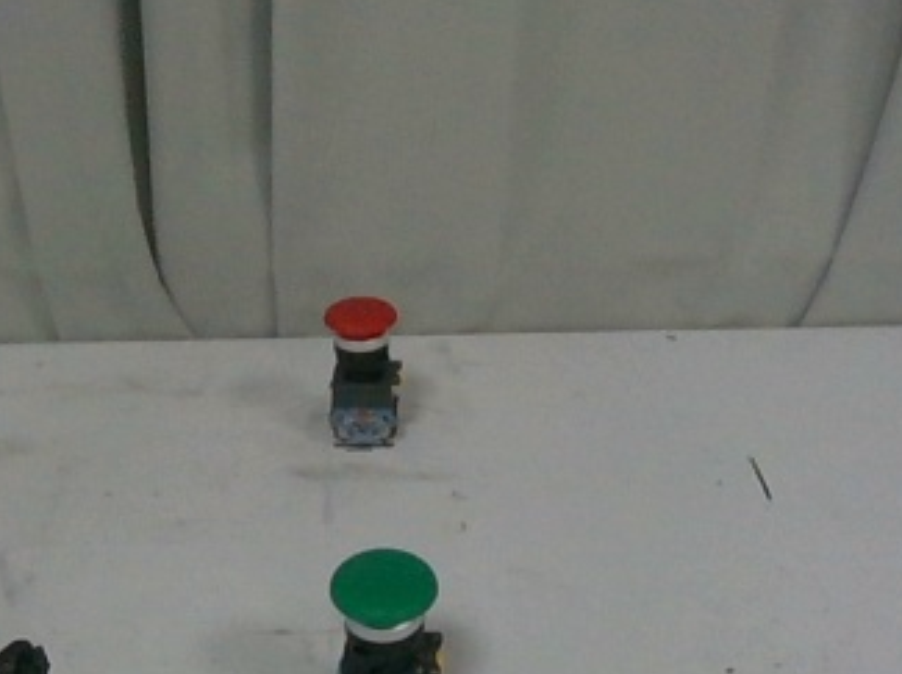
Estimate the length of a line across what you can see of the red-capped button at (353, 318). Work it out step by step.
Real span ≈ 3.6 cm
Endpoints: (326, 318), (395, 318)
Span in pixels = 395 − 326 = 69 px
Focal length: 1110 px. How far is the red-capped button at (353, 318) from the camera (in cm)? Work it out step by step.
Distance from the camera = focal length × real span ÷ span in pixels = 1110 × 3.6 ÷ 69 = 57.9 cm
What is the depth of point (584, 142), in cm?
62.7
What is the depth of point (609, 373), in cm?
67.0
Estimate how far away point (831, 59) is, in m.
0.595
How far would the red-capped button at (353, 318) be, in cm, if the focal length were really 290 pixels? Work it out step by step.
Distance from the camera = focal length × real span ÷ span in pixels = 290 × 3.6 ÷ 69 = 15.1 cm
